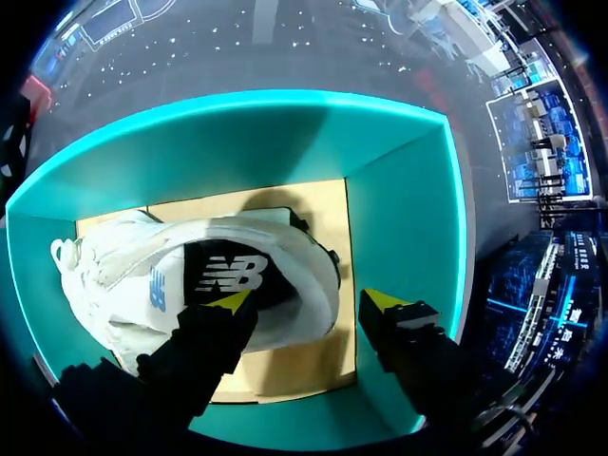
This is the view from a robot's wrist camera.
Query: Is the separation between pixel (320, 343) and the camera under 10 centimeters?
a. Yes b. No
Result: b
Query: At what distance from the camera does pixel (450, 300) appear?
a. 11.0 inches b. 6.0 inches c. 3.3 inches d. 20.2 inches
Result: c
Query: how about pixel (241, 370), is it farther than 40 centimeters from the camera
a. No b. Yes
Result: a
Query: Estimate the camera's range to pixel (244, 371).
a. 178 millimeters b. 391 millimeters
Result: a
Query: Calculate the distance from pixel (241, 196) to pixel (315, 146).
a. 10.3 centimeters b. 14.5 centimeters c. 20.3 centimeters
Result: a
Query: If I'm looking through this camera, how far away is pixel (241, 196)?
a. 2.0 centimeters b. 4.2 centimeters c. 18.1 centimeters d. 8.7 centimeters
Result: c
